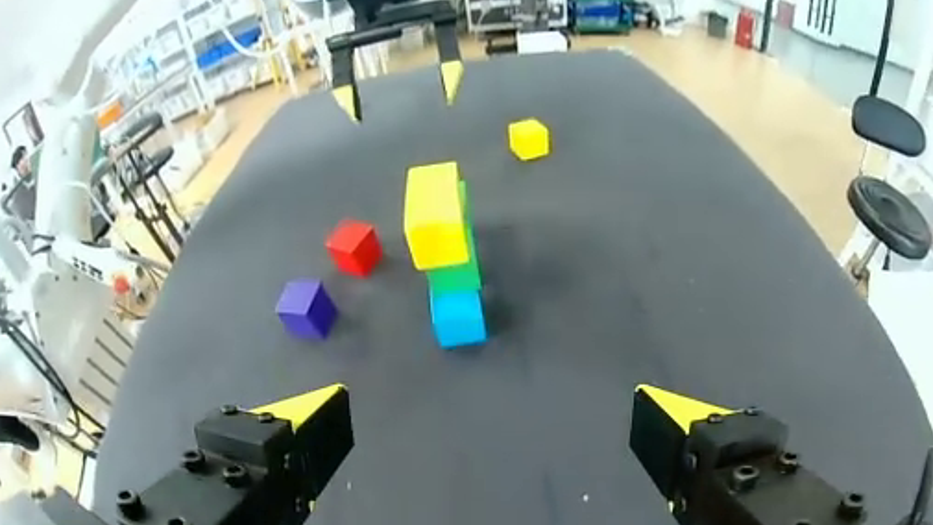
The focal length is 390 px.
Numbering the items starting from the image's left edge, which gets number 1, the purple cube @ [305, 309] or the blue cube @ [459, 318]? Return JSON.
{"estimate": "the purple cube"}

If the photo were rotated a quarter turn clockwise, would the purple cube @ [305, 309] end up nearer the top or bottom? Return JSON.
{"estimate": "top"}

